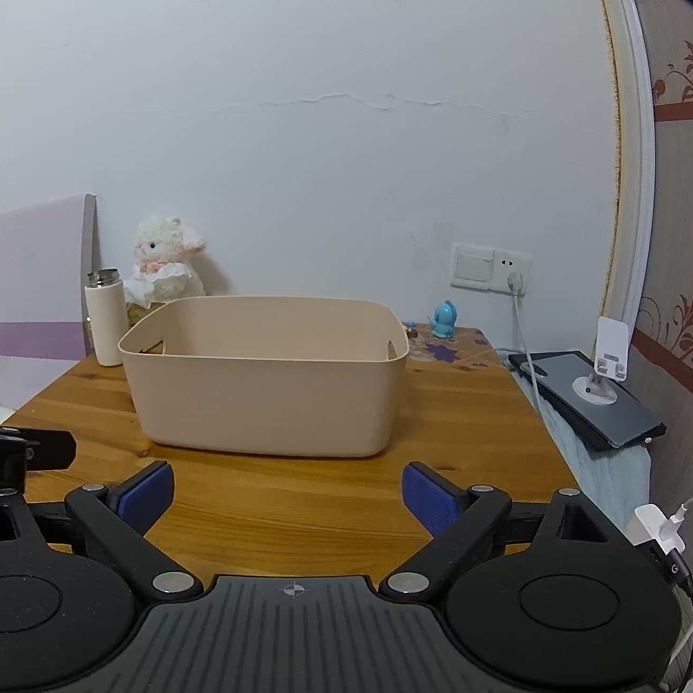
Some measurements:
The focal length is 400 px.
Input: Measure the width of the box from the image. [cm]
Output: 27cm
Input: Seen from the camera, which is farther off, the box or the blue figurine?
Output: The blue figurine
